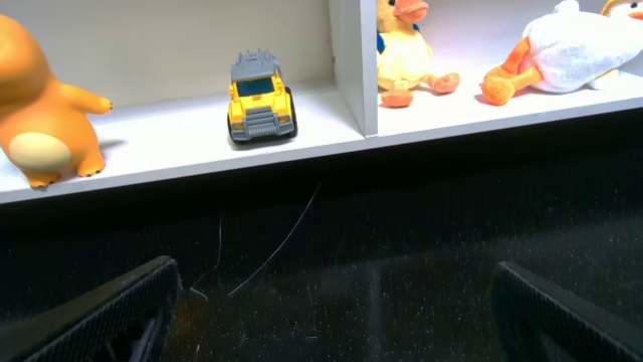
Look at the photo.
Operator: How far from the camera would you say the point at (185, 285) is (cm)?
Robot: 30.0 cm.
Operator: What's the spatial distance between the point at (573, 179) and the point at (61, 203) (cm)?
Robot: 64.7 cm.
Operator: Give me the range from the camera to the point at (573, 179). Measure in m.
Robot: 0.370 m.
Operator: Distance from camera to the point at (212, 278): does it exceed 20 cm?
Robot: Yes.
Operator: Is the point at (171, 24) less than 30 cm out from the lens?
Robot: No.
